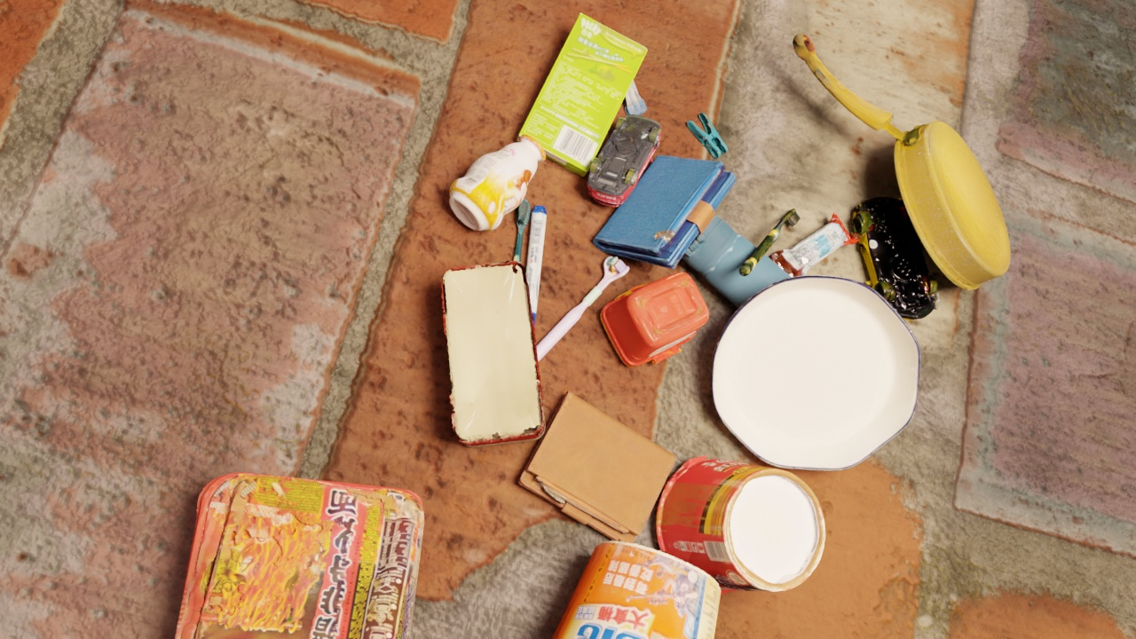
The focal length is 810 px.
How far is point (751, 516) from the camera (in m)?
0.726
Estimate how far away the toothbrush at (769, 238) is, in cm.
87.2
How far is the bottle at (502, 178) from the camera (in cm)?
83.1
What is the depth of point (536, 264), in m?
0.835
